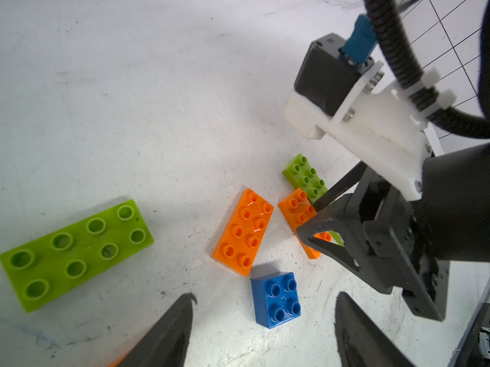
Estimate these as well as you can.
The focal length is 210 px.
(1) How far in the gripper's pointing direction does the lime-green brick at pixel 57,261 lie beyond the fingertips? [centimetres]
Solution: 1.8 cm
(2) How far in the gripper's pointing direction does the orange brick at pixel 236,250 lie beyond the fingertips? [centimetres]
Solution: 6.1 cm
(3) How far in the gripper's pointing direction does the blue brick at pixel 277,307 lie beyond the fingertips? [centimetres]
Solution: 3.6 cm
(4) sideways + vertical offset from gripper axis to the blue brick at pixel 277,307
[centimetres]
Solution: right 1.8 cm, down 5.9 cm
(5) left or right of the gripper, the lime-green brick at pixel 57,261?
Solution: left
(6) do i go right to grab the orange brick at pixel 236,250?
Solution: no
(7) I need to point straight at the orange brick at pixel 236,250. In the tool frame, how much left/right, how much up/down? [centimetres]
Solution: left 1.2 cm, down 3.0 cm
